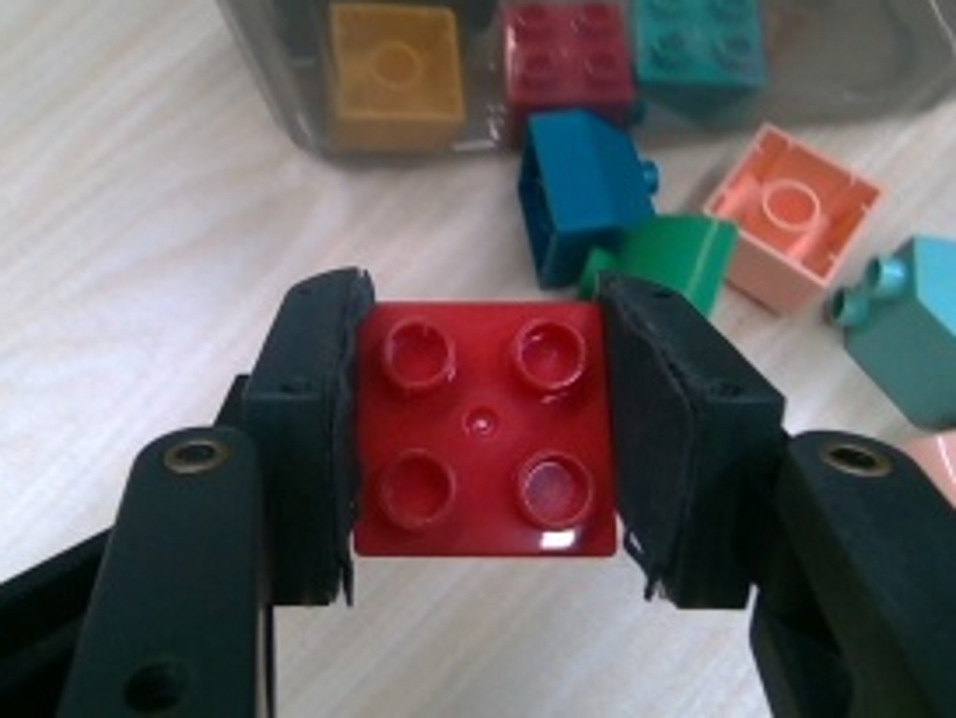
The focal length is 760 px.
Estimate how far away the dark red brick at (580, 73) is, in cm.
17.5
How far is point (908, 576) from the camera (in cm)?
5.4
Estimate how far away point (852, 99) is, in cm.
19.5
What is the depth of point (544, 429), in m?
0.097
